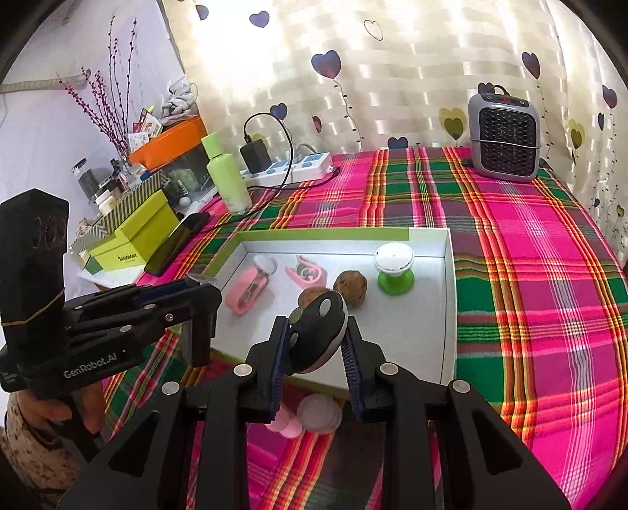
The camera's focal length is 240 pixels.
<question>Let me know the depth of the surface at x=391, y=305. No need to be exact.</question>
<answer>19 cm.</answer>
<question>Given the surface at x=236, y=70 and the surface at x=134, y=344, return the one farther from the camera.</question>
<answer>The surface at x=236, y=70.</answer>
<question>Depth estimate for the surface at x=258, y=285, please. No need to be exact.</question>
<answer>24 cm.</answer>
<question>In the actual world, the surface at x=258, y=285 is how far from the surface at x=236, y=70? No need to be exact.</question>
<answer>55 cm.</answer>
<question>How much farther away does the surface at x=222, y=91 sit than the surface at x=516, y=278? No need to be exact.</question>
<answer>32 cm.</answer>
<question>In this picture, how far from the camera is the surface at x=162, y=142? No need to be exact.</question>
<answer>45 cm.</answer>
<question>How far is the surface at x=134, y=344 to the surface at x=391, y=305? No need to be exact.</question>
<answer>18 cm.</answer>
